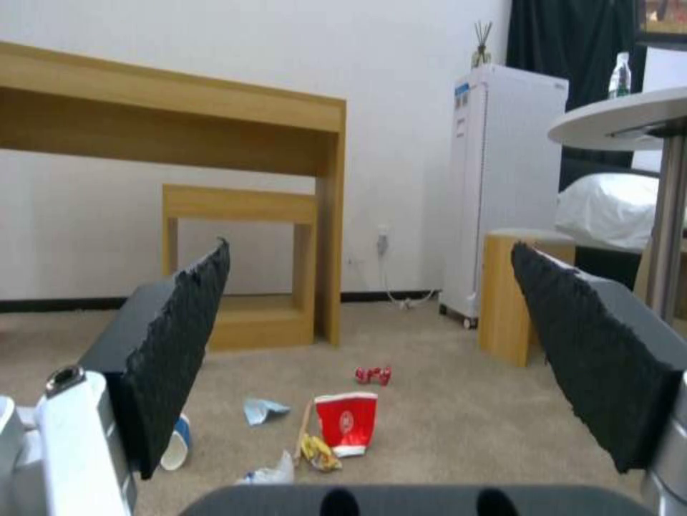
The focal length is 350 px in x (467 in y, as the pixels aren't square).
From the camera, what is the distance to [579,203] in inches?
93.67

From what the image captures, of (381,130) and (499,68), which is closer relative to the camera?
(499,68)

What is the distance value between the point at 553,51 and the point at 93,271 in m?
3.18

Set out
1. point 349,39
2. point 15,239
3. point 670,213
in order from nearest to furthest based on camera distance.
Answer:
point 670,213 < point 15,239 < point 349,39

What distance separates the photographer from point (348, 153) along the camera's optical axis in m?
2.13

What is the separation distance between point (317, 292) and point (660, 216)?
4.335ft

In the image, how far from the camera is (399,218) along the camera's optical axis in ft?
7.43

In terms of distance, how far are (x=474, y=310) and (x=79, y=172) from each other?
2.06 m

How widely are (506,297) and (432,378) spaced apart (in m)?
0.46

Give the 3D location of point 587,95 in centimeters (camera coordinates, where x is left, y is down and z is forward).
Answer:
(-191.2, -96.6, 266.9)

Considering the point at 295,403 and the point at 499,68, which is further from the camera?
the point at 499,68

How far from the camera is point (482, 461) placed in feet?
2.79

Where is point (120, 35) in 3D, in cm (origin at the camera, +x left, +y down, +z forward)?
(112.7, -84.4, 170.5)

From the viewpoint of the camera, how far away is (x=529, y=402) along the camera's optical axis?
1135mm

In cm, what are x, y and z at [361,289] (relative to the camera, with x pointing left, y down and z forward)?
(-10.4, 14.8, 221.0)

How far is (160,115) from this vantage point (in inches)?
56.34

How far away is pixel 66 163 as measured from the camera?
1650 millimetres

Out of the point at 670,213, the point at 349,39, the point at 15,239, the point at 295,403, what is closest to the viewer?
the point at 295,403

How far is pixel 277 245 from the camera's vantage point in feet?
6.57

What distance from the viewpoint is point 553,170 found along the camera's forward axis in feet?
6.14

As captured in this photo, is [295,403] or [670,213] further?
[670,213]

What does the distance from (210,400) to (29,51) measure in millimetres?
1002

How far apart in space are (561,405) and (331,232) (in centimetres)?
95.8
